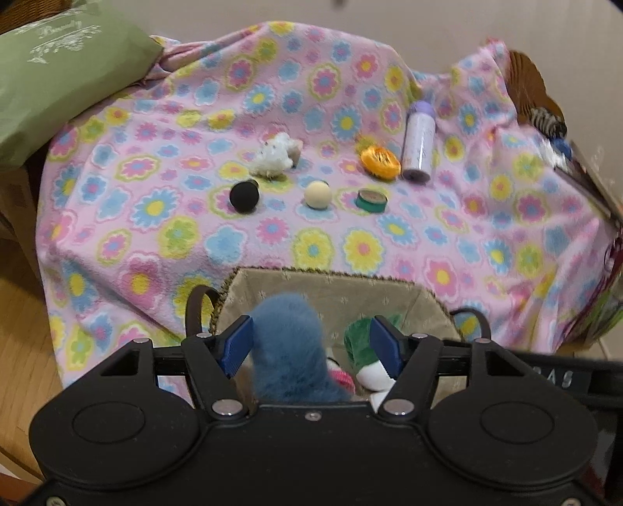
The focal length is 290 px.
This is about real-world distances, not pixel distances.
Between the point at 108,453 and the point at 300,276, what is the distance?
278mm

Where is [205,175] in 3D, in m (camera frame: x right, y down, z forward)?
(-0.166, -0.119, 0.406)

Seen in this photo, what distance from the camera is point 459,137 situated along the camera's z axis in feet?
1.826

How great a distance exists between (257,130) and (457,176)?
0.426 m

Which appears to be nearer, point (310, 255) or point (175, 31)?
point (310, 255)

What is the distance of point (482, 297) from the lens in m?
0.353

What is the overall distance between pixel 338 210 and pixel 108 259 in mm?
314

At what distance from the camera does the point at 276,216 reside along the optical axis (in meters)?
0.363

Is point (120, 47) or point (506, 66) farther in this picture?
point (506, 66)

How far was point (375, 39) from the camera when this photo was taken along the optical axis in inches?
20.00

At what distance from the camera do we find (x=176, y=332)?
0.285 metres

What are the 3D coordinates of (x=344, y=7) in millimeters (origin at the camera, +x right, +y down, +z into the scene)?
(64, -539, 460)

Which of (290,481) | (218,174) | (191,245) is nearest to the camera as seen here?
(290,481)

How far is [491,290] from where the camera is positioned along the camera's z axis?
0.370 metres

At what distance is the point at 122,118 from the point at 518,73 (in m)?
0.934

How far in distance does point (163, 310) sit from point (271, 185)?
0.807ft

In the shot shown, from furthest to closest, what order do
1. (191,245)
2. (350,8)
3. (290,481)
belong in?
(350,8) → (191,245) → (290,481)

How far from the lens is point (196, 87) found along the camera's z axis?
1.664ft

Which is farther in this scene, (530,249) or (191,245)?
(530,249)

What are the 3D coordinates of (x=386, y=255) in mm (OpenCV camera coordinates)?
(90, 2, 358)

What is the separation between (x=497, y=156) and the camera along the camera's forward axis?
477mm

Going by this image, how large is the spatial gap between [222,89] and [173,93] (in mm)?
114

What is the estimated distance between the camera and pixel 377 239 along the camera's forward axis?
374 mm
